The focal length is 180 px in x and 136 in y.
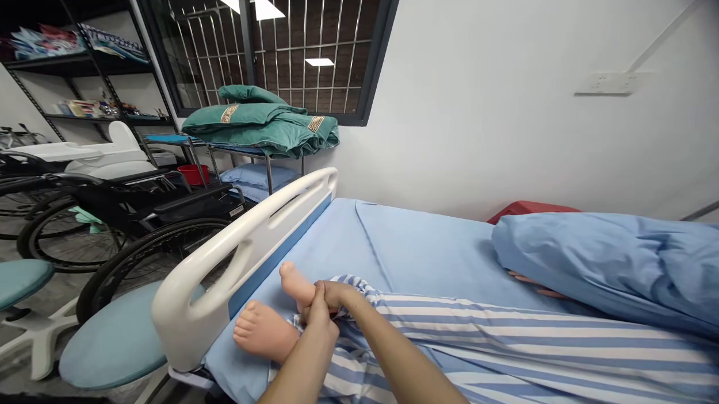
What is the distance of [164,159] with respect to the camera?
1286 millimetres

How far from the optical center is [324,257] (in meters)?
0.551

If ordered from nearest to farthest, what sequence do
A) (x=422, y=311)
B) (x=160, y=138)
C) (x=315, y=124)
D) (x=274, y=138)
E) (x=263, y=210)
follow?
(x=263, y=210) → (x=422, y=311) → (x=274, y=138) → (x=315, y=124) → (x=160, y=138)

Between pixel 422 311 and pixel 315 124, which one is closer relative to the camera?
pixel 422 311

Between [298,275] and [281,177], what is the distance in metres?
1.060

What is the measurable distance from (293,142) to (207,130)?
2.007 ft

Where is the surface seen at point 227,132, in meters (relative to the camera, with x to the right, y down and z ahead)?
(-0.781, -0.561, 0.906)

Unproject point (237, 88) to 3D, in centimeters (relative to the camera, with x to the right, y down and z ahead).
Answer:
(-61.6, -77.7, 78.8)

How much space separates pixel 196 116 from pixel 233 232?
117.2cm

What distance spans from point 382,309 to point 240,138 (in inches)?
45.18

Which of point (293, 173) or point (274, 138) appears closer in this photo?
point (274, 138)

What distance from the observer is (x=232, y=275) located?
0.308m

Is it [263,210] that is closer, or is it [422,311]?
[263,210]

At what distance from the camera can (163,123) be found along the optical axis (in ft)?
4.235

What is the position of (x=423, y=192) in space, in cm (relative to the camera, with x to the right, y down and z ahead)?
(48.9, -10.0, 163.3)

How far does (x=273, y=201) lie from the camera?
1.223 ft

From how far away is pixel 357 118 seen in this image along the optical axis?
3.844 ft

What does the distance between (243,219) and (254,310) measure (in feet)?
0.635

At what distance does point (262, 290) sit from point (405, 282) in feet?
1.282

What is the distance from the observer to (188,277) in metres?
0.201

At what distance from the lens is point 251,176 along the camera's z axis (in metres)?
1.159

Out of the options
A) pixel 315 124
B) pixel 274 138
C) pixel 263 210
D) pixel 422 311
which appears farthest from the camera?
pixel 315 124

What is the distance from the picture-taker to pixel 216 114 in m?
0.803
